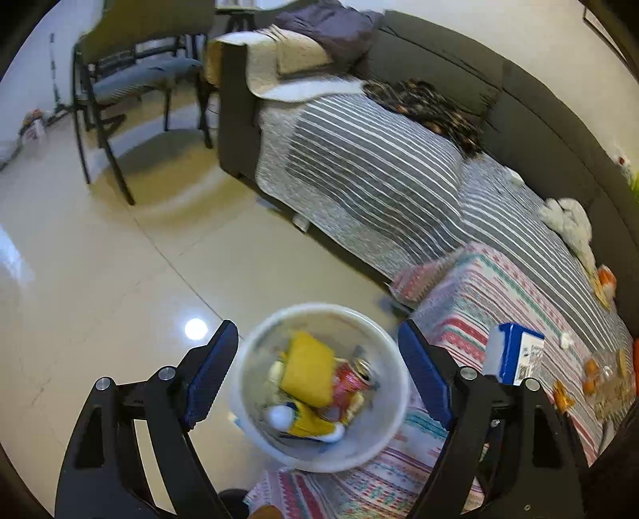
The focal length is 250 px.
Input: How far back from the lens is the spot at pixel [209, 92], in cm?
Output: That's 77.9 cm.
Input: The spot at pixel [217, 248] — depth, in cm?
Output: Roughly 65.6 cm from the viewpoint.
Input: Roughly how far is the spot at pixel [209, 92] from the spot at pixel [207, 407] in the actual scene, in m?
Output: Around 1.116 m, point to point.
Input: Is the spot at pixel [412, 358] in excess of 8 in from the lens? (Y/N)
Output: N
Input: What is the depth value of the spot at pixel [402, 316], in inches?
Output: Its depth is about 25.8 in.
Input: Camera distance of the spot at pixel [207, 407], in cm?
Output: The spot at pixel [207, 407] sits about 7.4 cm away.
